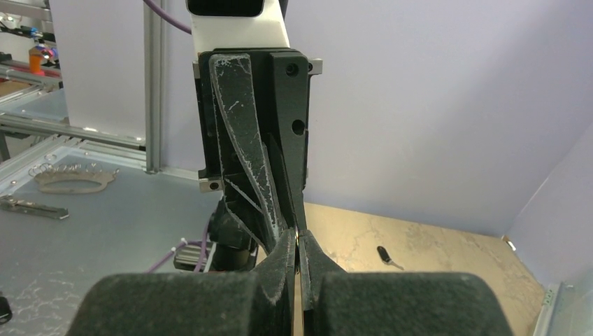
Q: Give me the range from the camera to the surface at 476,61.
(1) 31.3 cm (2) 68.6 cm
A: (2)
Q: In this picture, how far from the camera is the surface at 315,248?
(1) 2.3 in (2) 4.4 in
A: (2)
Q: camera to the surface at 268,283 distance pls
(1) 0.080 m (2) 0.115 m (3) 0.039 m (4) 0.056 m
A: (1)
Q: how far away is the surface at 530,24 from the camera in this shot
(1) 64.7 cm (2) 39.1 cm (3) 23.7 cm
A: (1)
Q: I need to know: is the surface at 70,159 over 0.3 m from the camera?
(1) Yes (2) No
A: (1)
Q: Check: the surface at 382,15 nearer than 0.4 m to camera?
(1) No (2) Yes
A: (1)
